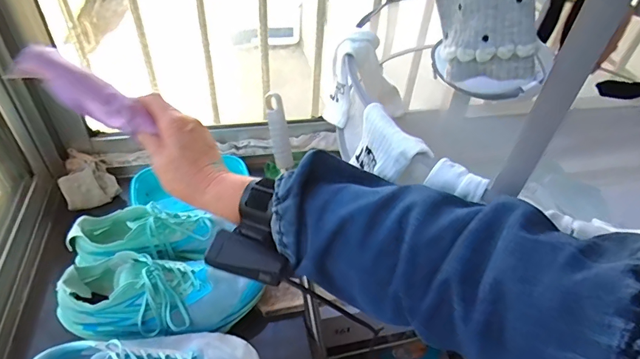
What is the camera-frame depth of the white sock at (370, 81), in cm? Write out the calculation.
Opposite edges: (344, 37), (344, 127)
Actual size parallel to the image plane ≈ 12.2 cm
Size in the image = 127 − 37 = 90 px
Focal length ≈ 420 px
Depth = focal length × actual size ÷ size in the image = 420 × 12.2 ÷ 90 = 56.9 cm
